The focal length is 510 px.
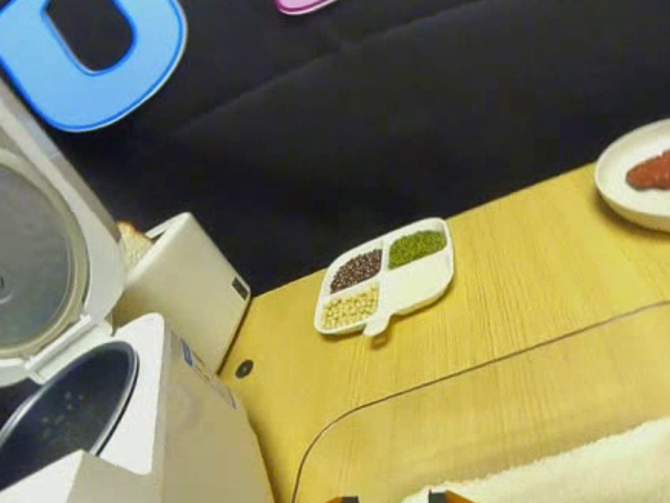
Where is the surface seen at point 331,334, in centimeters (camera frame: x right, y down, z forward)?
(-0.5, 9.4, 49.1)

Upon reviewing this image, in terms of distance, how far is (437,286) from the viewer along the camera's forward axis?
1.461 feet

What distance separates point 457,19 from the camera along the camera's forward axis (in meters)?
0.541

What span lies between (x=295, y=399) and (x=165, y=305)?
0.624 ft

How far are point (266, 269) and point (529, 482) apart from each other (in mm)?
576

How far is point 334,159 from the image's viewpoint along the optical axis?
0.651 meters

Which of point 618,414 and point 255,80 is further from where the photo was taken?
point 255,80

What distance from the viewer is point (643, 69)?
0.533 m

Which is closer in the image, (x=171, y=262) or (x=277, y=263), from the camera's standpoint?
(x=171, y=262)

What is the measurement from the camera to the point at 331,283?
1.841 ft

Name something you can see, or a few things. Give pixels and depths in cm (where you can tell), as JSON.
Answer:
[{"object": "clear container", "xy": [587, 489]}, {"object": "white toaster", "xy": [188, 282], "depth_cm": 55.1}]

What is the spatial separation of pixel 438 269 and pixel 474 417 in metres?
0.196

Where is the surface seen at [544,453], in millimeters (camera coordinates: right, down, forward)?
(119, 132, 246)

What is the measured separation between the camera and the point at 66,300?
1.259 feet

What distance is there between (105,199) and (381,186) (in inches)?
16.49

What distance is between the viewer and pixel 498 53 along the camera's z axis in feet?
1.824

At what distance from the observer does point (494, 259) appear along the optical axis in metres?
0.457

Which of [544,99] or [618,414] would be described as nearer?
[618,414]
